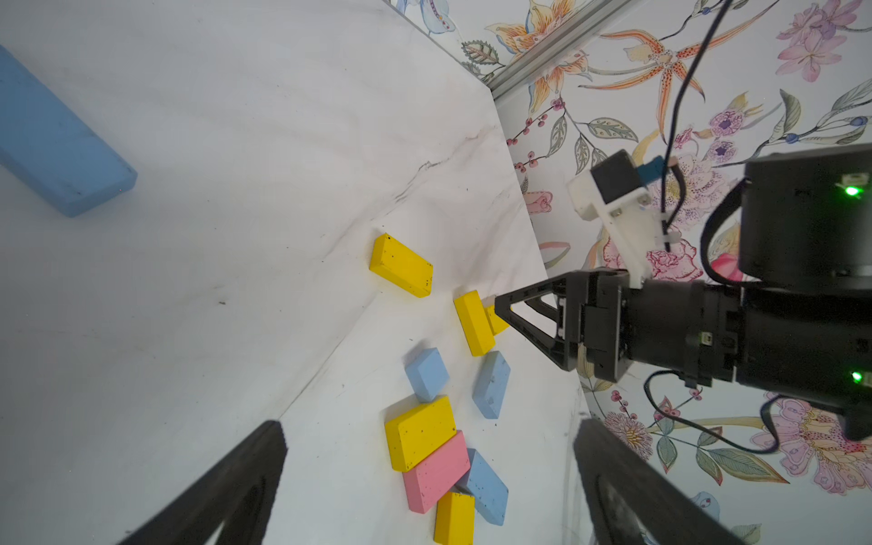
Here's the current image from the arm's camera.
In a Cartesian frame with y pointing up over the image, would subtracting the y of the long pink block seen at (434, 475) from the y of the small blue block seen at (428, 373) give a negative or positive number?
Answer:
positive
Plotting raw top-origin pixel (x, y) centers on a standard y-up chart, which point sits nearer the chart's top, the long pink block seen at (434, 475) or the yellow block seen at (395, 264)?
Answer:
the long pink block
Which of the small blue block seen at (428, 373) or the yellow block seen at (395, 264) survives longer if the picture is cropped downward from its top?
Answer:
the small blue block
